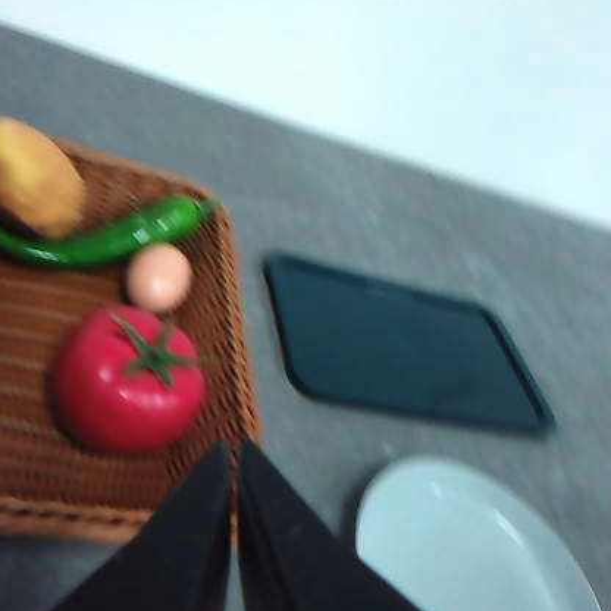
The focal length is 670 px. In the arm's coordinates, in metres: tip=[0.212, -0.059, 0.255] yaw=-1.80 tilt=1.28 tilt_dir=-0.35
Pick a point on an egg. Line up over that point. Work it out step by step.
Egg: pixel (157, 278)
Spot straight below the gripper: below the picture
Gap right in the picture ≈ 0.015 m
Gap up in the picture ≈ 0.279 m
Picture right, in the arm's axes = (cos(yaw), sin(yaw)) = (cos(-1.80), sin(-1.80)) = (-0.227, -0.974)
Picture up, in the arm's axes = (-sin(yaw), cos(yaw)) = (0.974, -0.227)
Move = gap right × picture right + gap up × picture up = 0.015 × (-0.227, -0.974) + 0.279 × (0.974, -0.227) = (0.268, -0.078) m
Goal = tip + move = (0.212, -0.059) + (0.268, -0.078) = (0.480, -0.137) m
Length of the move = √(0.268² + (-0.078)²) = 0.279 m
Lined up to begin with (within 0.02 m)? 0.279 ≥ 0.02, so no
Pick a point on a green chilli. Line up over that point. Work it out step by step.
Green chilli: pixel (99, 238)
Spot straight below the gripper: below the picture
Gap right in the picture ≈ -0.029 m
Gap up in the picture ≈ 0.309 m
Picture right, in the arm's axes = (cos(yaw), sin(yaw)) = (cos(-1.80), sin(-1.80)) = (-0.227, -0.974)
Picture up, in the arm's axes = (-sin(yaw), cos(yaw)) = (0.974, -0.227)
Move = gap right × picture right + gap up × picture up = -0.029 × (-0.227, -0.974) + 0.309 × (0.974, -0.227) = (0.308, -0.042) m
Goal = tip + move = (0.212, -0.059) + (0.308, -0.042) = (0.520, -0.101) m
Length of the move = √(0.308² + (-0.042)²) = 0.311 m
Lined up to begin with (within 0.02 m)? 0.311 ≥ 0.02, so no
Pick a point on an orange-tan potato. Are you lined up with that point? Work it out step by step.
Orange-tan potato: pixel (25, 174)
Spot straight below the gripper: below the picture
Gap right in the picture ≈ -0.082 m
Gap up in the picture ≈ 0.282 m
Picture right, in the arm's axes = (cos(yaw), sin(yaw)) = (cos(-1.80), sin(-1.80)) = (-0.227, -0.974)
Picture up, in the arm's axes = (-sin(yaw), cos(yaw)) = (0.974, -0.227)
Move = gap right × picture right + gap up × picture up = -0.082 × (-0.227, -0.974) + 0.282 × (0.974, -0.227) = (0.293, 0.016) m
Goal = tip + move = (0.212, -0.059) + (0.293, 0.016) = (0.505, -0.043) m
Length of the move = √(0.293² + 0.016²) = 0.293 m
Lined up (within 0.02 m)? 0.293 ≥ 0.02, so no
